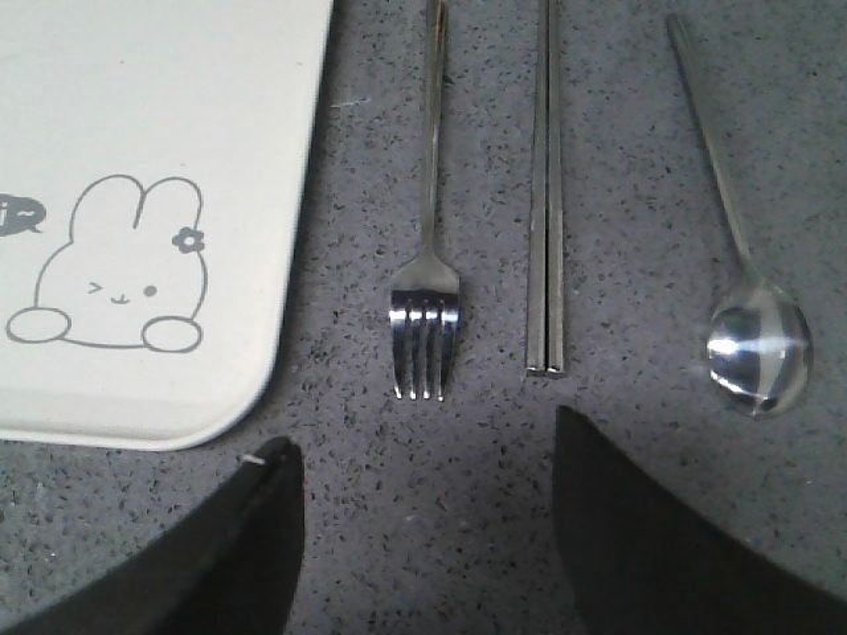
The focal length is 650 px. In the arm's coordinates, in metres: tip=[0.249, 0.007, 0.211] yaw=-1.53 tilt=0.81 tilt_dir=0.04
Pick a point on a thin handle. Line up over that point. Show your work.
Thin handle: pixel (683, 45)
Spot straight below the gripper: (436, 541)
Error right in the image ≈ 0.114 m
Error up in the image ≈ 0.206 m
Image right, in the arm's axes = (cos(yaw), sin(yaw)) = (cos(-1.53), sin(-1.53)) = (0.041, -0.999)
Image up, in the arm's axes = (-sin(yaw), cos(yaw)) = (0.999, 0.041)
Move = error right × image right + error up × image up = 0.114 × (0.041, -0.999) + 0.206 × (0.999, 0.041) = (0.210, -0.105) m
Goal = tip + move = (0.249, 0.007) + (0.210, -0.105) = (0.459, -0.098) m
Distance to move = √(0.210² + (-0.105)²) = 0.235 m
Lined up already (within 0.02 m)? 0.235 ≥ 0.02, so no
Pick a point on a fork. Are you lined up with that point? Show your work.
Fork: pixel (425, 285)
Spot straight below the gripper: (436, 541)
Error right in the image ≈ -0.002 m
Error up in the image ≈ 0.084 m
Image right, in the arm's axes = (cos(yaw), sin(yaw)) = (cos(-1.53), sin(-1.53)) = (0.041, -0.999)
Image up, in the arm's axes = (-sin(yaw), cos(yaw)) = (0.999, 0.041)
Move = error right × image right + error up × image up = -0.002 × (0.041, -0.999) + 0.084 × (0.999, 0.041) = (0.084, 0.005) m
Goal = tip + move = (0.249, 0.007) + (0.084, 0.005) = (0.333, 0.012) m
Distance to move = √(0.084² + 0.005²) = 0.084 m
Lined up (within 0.02 m)? 0.084 ≥ 0.02, so no
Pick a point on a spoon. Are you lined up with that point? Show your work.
Spoon: pixel (760, 338)
Spot straight below the gripper: (436, 541)
Error right in the image ≈ 0.117 m
Error up in the image ≈ 0.067 m
Image right, in the arm's axes = (cos(yaw), sin(yaw)) = (cos(-1.53), sin(-1.53)) = (0.041, -0.999)
Image up, in the arm's axes = (-sin(yaw), cos(yaw)) = (0.999, 0.041)
Move = error right × image right + error up × image up = 0.117 × (0.041, -0.999) + 0.067 × (0.999, 0.041) = (0.072, -0.114) m
Goal = tip + move = (0.249, 0.007) + (0.072, -0.114) = (0.321, -0.107) m
Distance to move = √(0.072² + (-0.114)²) = 0.135 m
Lined up (within 0.02 m)? 0.135 ≥ 0.02, so no
